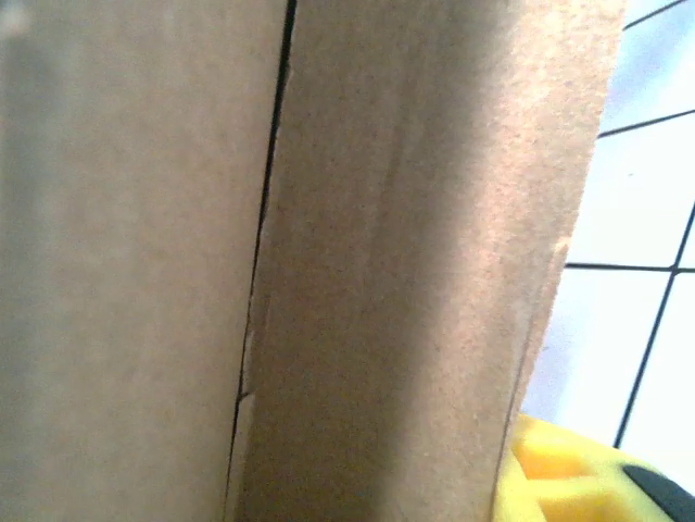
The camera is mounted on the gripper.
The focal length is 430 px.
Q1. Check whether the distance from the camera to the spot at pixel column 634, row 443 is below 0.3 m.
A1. yes

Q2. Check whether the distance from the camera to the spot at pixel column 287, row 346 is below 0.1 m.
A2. yes

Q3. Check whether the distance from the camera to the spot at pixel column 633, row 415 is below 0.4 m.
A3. yes

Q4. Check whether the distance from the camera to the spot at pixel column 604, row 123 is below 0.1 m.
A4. no

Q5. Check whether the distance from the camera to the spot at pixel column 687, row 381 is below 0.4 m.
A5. yes

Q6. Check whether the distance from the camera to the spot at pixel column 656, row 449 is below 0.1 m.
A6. no

